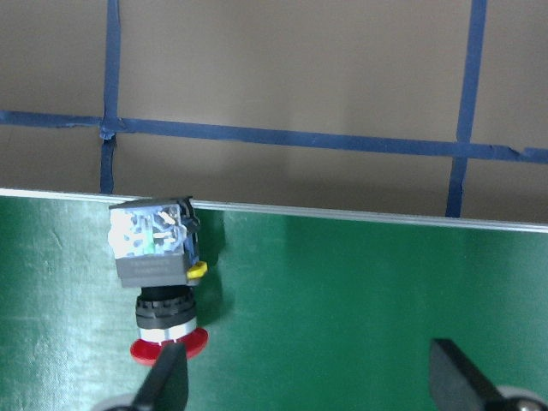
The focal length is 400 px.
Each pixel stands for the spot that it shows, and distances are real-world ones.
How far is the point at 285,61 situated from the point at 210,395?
0.213 meters

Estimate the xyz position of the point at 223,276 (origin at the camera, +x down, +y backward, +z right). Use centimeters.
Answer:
(3.8, -21.6, -2.8)

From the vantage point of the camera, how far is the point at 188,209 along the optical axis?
0.653 ft

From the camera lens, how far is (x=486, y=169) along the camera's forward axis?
271 mm

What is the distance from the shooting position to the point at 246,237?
8.41 inches

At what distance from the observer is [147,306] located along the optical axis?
198mm

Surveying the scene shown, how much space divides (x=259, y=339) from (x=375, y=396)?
71 mm

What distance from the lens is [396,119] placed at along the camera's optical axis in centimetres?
26.9

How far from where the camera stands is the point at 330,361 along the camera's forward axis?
0.710 feet

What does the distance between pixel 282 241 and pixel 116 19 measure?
0.632 ft

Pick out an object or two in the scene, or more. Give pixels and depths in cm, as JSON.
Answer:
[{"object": "red cap", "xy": [195, 342], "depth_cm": 20.4}]

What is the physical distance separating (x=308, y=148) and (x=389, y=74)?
72 mm

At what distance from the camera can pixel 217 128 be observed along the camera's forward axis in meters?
0.276

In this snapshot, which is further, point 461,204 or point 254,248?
point 461,204

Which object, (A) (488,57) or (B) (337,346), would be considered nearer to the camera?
(B) (337,346)

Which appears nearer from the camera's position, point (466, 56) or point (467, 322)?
point (467, 322)

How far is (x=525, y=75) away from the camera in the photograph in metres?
0.262

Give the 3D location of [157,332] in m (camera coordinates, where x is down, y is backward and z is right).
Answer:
(0.062, -0.197, -0.058)
